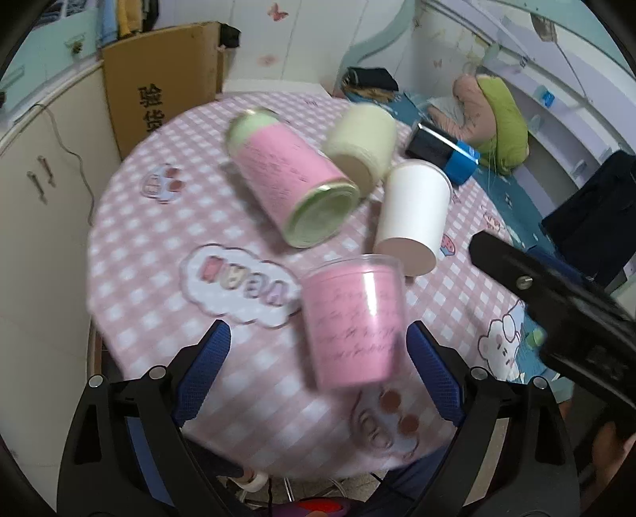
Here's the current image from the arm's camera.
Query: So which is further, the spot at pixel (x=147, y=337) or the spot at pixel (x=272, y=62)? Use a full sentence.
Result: Given the spot at pixel (x=147, y=337) and the spot at pixel (x=272, y=62), the farther one from the lens is the spot at pixel (x=272, y=62).
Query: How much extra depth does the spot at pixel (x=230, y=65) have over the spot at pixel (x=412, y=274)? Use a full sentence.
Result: Behind the spot at pixel (x=412, y=274), at a greater camera distance, sits the spot at pixel (x=230, y=65), by 916 mm.
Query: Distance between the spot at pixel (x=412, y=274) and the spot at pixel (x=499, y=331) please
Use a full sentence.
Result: As the crow flies, the spot at pixel (x=412, y=274) to the spot at pixel (x=499, y=331) is 129 mm.
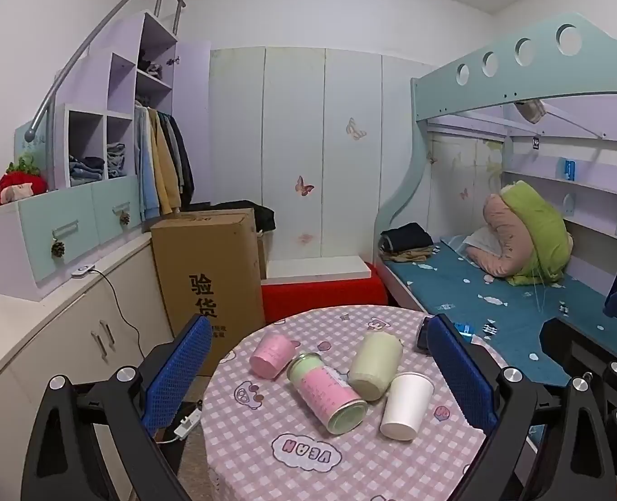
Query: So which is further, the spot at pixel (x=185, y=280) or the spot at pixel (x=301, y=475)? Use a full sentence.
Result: Given the spot at pixel (x=185, y=280) and the spot at pixel (x=301, y=475), the farther one from the lens is the spot at pixel (x=185, y=280).
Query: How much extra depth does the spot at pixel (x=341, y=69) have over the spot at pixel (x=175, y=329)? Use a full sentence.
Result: Behind the spot at pixel (x=175, y=329), at a greater camera distance, sits the spot at pixel (x=341, y=69), by 311 mm.
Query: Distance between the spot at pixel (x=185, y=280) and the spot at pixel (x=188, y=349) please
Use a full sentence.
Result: As the crow flies, the spot at pixel (x=185, y=280) to the spot at pixel (x=188, y=349) is 1179 mm.
